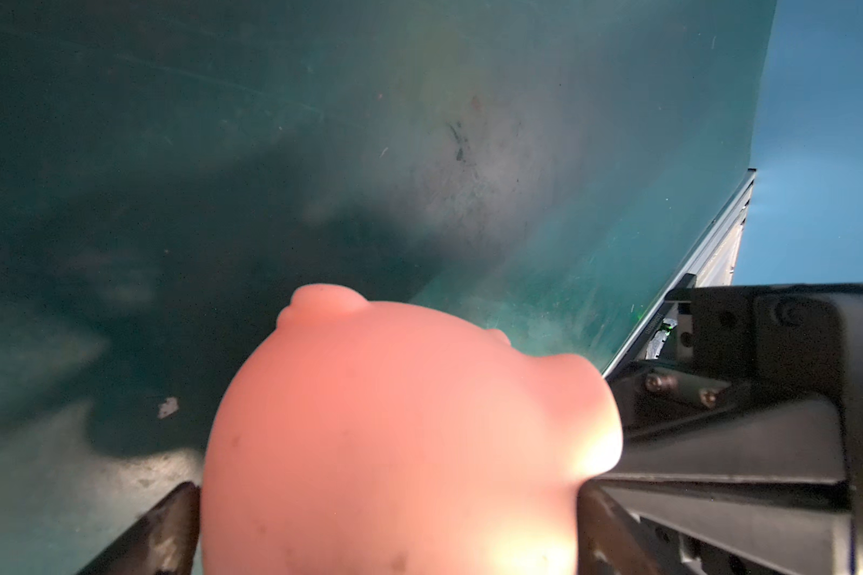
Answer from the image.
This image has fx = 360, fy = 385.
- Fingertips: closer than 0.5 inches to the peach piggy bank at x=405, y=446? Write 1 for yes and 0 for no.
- 0
